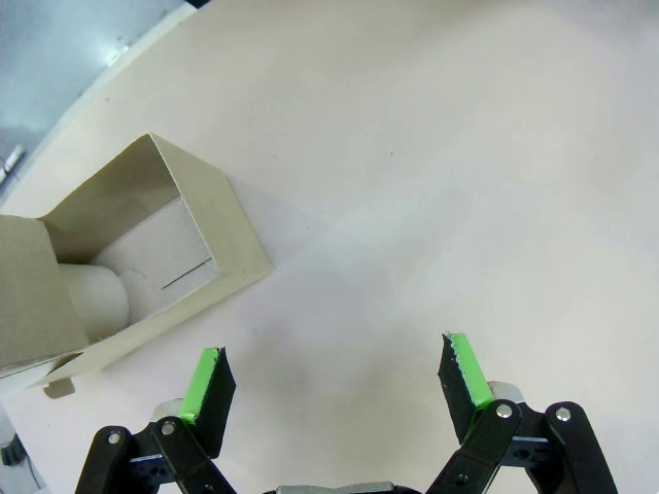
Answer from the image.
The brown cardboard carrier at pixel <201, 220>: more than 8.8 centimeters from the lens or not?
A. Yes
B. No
A. Yes

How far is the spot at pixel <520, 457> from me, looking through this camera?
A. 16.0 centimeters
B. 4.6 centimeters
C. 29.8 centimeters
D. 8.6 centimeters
D. 8.6 centimeters

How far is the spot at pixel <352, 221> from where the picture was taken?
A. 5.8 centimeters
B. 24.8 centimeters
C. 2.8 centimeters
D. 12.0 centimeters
B. 24.8 centimeters

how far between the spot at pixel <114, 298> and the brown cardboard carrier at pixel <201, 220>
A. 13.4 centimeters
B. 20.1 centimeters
A. 13.4 centimeters

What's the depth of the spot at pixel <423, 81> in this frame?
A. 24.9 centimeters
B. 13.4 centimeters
A. 24.9 centimeters

